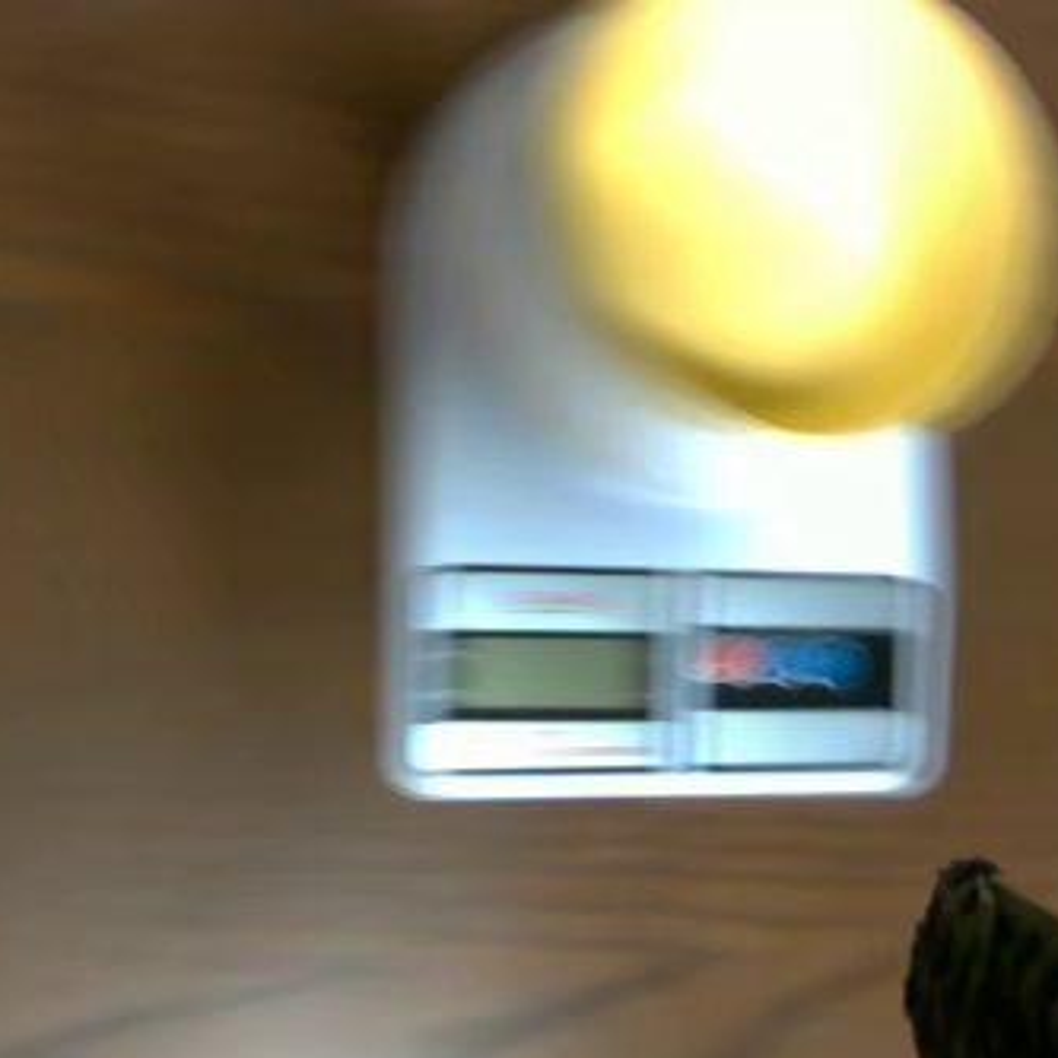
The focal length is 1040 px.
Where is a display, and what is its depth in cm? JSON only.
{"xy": [522, 671], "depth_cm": 27.4}
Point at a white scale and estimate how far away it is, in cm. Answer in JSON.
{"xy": [671, 570], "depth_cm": 28.1}
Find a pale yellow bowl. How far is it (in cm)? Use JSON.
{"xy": [805, 173], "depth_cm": 26.7}
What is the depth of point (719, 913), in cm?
29.5
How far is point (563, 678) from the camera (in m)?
0.276
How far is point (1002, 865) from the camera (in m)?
0.311
